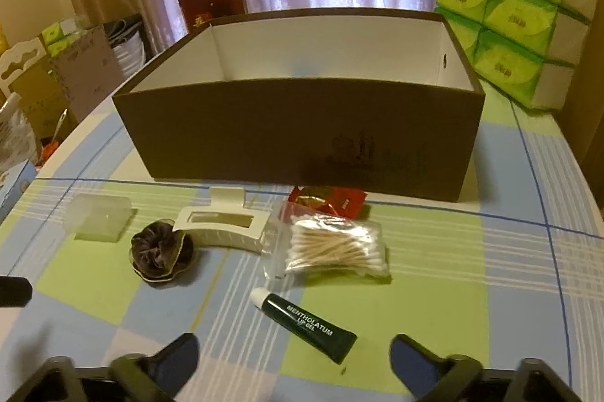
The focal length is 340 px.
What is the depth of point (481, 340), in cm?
20.5
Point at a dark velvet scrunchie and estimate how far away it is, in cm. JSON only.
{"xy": [163, 256], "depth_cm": 25.0}
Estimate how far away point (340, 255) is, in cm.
24.6
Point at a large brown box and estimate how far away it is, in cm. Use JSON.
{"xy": [295, 133], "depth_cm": 27.0}
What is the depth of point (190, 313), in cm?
25.2
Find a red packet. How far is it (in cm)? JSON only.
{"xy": [327, 201], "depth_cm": 27.3}
